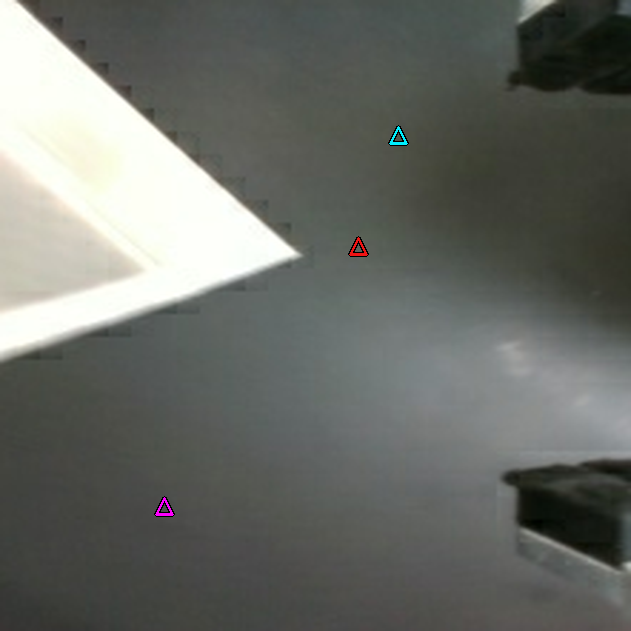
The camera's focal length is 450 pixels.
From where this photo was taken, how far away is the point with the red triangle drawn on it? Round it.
approximately 17 centimeters
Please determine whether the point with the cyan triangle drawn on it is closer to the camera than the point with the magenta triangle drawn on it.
nope
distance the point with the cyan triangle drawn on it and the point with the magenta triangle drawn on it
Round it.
approximately 14 centimeters
